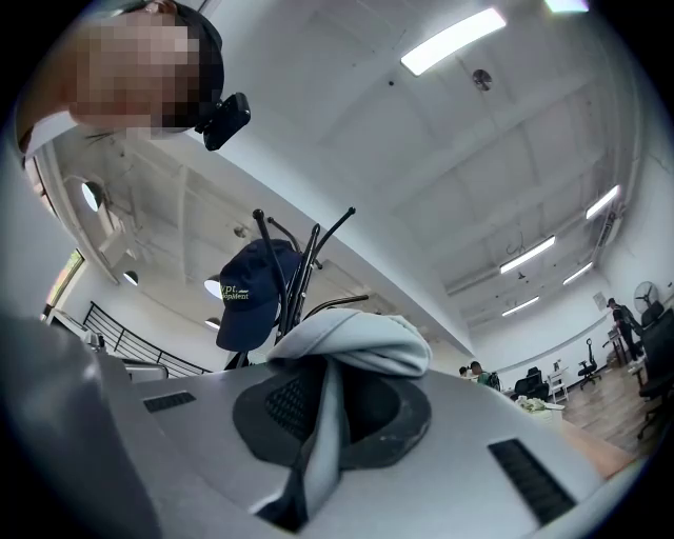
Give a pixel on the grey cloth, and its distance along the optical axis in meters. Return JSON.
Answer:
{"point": [357, 339], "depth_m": 0.08}
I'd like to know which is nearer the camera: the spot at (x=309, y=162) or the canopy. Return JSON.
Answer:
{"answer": null}
